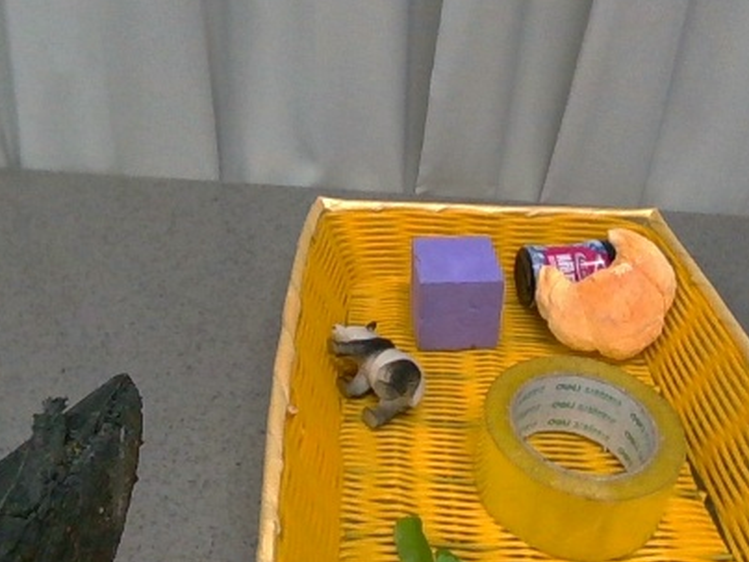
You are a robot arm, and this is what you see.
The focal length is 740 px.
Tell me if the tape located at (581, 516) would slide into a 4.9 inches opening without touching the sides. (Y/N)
Y
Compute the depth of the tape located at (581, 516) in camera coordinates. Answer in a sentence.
I'd estimate 14.5 inches.
